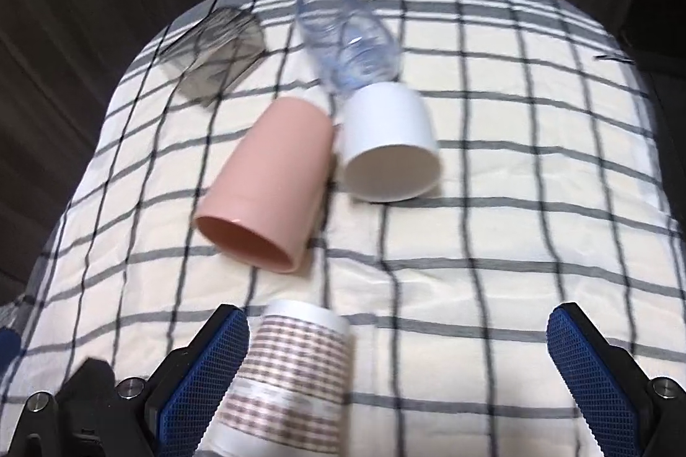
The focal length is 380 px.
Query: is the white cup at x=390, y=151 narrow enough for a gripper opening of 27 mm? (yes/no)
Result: no
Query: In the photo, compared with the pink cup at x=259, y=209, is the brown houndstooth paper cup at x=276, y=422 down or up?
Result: down
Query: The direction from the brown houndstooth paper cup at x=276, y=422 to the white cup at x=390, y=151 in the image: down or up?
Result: up
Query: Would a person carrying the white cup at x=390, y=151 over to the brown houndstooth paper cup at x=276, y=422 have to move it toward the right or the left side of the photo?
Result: left
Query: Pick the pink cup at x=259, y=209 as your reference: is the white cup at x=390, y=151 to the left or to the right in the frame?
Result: right
